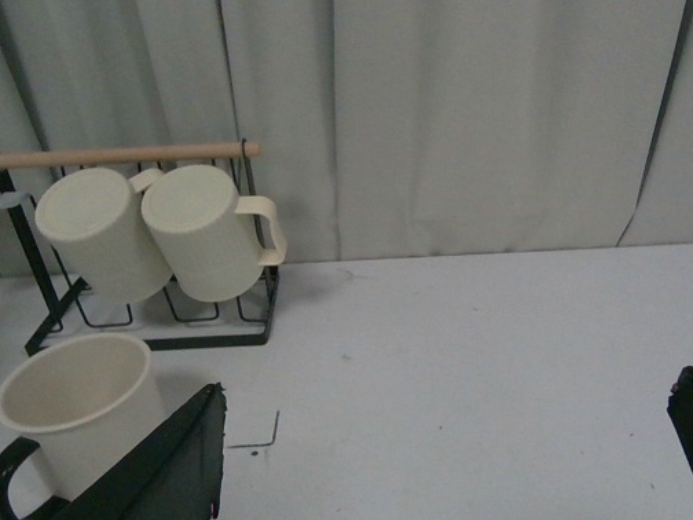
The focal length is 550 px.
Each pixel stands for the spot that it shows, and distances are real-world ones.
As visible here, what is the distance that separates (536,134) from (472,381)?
261mm

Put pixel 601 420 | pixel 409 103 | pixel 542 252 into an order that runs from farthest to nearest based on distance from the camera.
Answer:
pixel 542 252
pixel 409 103
pixel 601 420

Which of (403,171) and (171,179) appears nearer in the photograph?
(171,179)

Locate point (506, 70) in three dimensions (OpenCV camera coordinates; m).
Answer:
(0.151, -0.178, 0.506)

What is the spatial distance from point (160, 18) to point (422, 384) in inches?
15.20

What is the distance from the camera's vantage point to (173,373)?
50.0 centimetres

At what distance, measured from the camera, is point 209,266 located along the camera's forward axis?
1.501 ft

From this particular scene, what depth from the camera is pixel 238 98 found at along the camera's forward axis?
51.9 cm

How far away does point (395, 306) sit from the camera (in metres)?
0.571

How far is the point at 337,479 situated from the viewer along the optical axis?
1.275 feet

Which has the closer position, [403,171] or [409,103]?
[409,103]

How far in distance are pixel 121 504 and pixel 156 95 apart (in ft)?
1.706

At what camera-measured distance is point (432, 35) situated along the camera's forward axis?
19.19 inches

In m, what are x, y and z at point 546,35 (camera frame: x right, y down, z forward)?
(0.182, -0.205, 0.487)

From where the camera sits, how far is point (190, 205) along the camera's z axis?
436 millimetres

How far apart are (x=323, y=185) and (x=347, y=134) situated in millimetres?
65

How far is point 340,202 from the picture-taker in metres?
0.597
